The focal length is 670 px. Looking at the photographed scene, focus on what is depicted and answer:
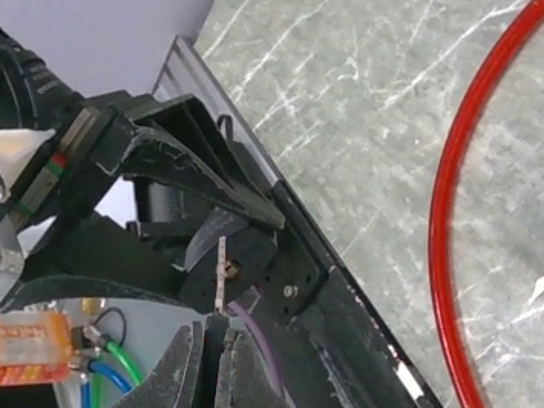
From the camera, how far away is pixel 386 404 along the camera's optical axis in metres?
0.507

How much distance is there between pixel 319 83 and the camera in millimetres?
615

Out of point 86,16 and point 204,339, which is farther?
point 86,16

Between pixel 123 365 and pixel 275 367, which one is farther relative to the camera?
pixel 123 365

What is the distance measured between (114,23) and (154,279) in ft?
1.686

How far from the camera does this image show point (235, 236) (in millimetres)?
332

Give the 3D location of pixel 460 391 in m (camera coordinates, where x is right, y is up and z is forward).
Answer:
(0.127, -0.127, 0.445)

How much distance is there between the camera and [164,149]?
0.899ft

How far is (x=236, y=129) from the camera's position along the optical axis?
70.5 cm

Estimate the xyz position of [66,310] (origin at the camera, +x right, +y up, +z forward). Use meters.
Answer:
(-0.324, -0.168, 1.025)

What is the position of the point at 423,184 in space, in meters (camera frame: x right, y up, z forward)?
(0.113, 0.014, 0.507)

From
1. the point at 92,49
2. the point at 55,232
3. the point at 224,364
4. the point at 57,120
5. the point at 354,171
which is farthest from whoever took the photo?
the point at 92,49

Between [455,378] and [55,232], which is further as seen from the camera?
[455,378]

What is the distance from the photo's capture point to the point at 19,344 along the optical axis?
90.9cm

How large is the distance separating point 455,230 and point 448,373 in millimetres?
100

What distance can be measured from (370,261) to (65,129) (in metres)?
0.332

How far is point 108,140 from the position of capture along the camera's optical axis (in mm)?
252

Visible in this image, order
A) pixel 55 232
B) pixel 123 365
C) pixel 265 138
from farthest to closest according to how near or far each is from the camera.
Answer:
pixel 123 365
pixel 265 138
pixel 55 232

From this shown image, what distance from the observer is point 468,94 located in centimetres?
47.4

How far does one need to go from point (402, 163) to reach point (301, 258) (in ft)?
0.420

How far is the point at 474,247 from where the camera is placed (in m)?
0.467

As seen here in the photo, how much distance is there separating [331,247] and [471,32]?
0.205 m

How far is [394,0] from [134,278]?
34.5 cm
